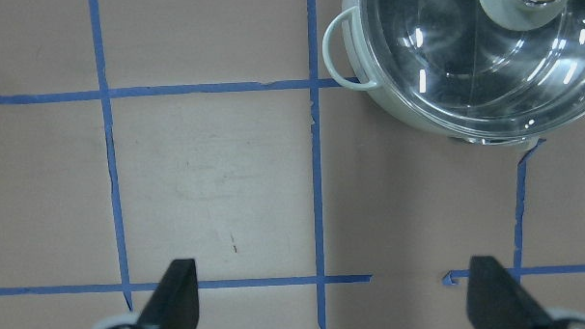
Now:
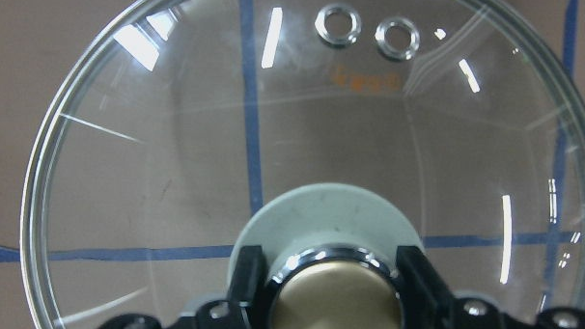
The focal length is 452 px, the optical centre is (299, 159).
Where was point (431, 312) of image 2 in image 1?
on the gripper
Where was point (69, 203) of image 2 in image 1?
out of view
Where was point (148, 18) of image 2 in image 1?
out of view
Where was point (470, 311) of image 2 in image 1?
on the gripper
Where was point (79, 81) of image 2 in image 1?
out of view
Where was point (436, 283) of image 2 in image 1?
on the gripper
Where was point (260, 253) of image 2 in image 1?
on the gripper
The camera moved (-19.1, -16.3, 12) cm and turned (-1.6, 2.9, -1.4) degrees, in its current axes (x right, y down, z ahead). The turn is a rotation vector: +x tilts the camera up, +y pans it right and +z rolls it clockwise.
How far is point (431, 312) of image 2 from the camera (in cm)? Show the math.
Match in image 1: it moves with the camera, so can't triangulate
Estimated depth ≈ 11.8 cm
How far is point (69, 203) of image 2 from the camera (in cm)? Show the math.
Match in image 1: out of view, so can't triangulate
Estimated depth ≈ 33.1 cm
